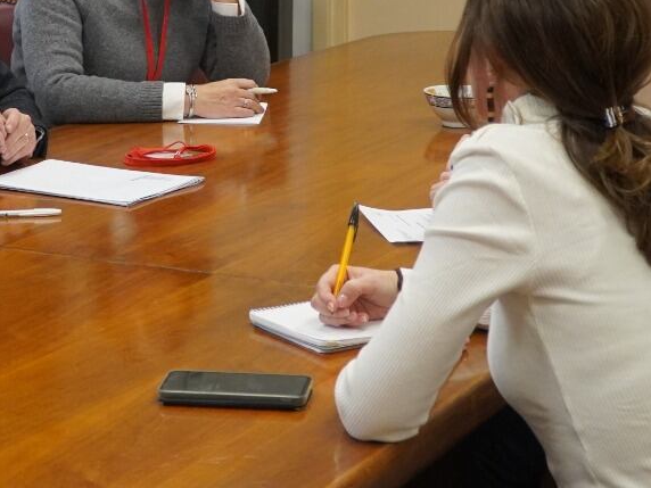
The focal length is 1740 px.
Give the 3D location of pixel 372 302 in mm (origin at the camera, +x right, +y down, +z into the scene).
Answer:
(56, 68, 2085)

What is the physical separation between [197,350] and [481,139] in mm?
479

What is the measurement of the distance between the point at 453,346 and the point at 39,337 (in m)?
0.57

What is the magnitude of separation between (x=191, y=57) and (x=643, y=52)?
212 cm

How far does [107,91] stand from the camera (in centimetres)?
341

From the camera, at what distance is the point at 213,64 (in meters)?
3.81

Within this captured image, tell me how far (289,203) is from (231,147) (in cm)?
48

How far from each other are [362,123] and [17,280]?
4.25ft

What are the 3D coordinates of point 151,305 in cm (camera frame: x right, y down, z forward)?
(-22, 8, 219)

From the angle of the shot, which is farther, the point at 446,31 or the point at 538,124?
the point at 446,31

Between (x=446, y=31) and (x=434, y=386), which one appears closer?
(x=434, y=386)

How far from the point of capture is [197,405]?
1843mm

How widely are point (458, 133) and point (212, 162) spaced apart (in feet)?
1.75

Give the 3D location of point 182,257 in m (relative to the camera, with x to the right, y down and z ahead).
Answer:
(-0.20, 0.02, 2.42)

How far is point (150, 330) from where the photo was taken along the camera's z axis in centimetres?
209

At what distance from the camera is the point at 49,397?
1.85 m

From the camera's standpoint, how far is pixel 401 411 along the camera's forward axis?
174 cm

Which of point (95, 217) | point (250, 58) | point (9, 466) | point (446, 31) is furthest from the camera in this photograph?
point (446, 31)

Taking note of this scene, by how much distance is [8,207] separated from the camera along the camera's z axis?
2712 mm

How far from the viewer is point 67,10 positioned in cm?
355

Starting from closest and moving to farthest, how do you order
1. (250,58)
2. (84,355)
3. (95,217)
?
(84,355) → (95,217) → (250,58)

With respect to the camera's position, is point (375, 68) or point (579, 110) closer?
point (579, 110)

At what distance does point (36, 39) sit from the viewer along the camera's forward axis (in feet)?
11.5
